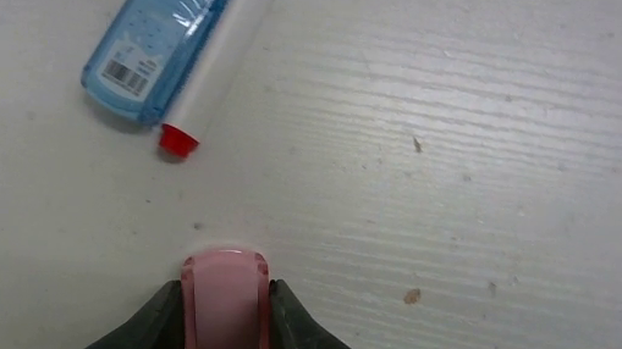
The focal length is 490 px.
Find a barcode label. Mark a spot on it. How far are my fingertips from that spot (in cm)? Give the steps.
Where the fingertips would meet: pixel (228, 291), depth ≈ 14.9 cm
Barcode label: pixel (119, 73), depth ≈ 14.1 cm
Ahead = object depth - fingertip depth = 14.1 - 14.9 = -0.8 cm
Right of the fingertips ≈ -3.2 cm
Down from the fingertips ≈ -6.5 cm
Distance = √(ahead² + right² + down²) = √((-0.8)² + (-3.2)² + (-6.5)²) = 7.3 cm
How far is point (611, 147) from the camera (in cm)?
14.9
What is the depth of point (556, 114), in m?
0.150
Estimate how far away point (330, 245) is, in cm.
15.4
